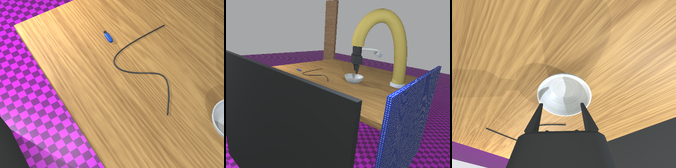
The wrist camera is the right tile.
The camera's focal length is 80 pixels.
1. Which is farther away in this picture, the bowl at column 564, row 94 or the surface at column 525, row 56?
bowl at column 564, row 94
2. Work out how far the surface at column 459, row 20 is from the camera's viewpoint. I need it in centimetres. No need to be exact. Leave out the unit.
15
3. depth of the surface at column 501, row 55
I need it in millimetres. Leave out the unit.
179
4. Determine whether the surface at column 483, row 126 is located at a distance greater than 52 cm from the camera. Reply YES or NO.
NO
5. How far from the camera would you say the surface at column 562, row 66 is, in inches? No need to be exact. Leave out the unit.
7
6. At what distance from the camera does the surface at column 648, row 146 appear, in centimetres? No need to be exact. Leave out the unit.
40
